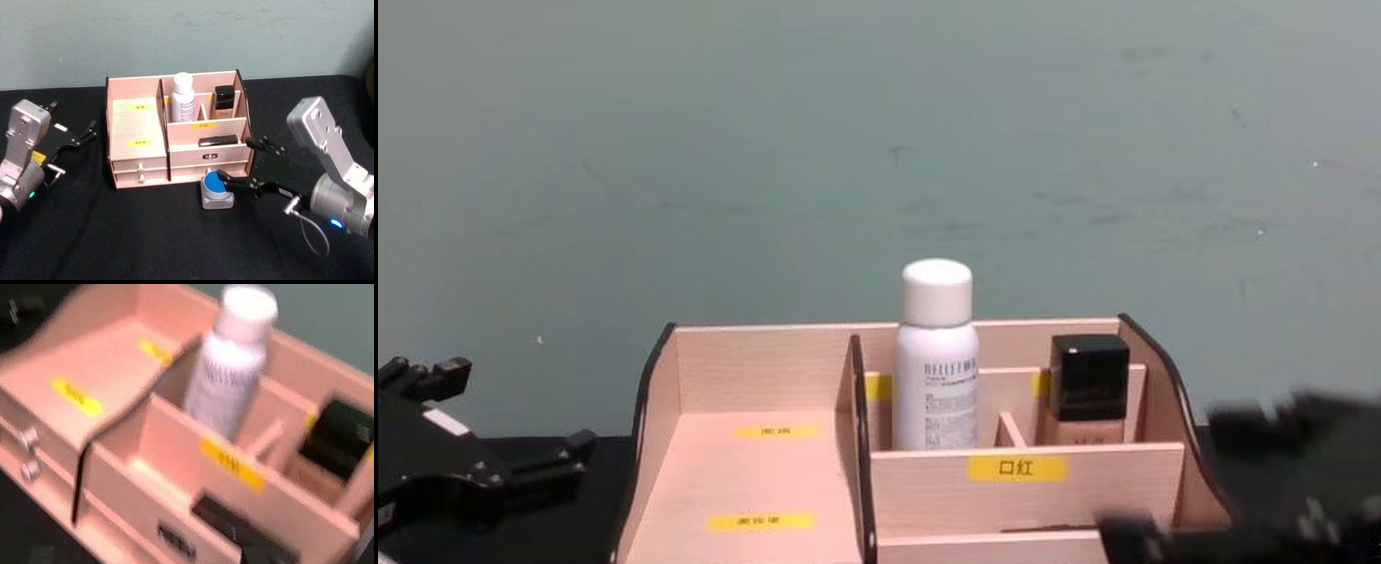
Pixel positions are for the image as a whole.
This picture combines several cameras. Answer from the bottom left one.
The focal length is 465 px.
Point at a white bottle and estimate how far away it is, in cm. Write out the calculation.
Location: (231, 364)
Edges: (208, 427), (257, 285)
Span in pixels = sqrt((257 - 208)^2 + (427 - 285)^2) = 150 px
Real span: about 9.8 cm
Distance from the camera = focal length * real span / span in pixels = 465 * 9.8 / 150 = 30.4 cm
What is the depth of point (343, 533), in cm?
26.8
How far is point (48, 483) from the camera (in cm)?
37.4
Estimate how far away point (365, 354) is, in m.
0.49
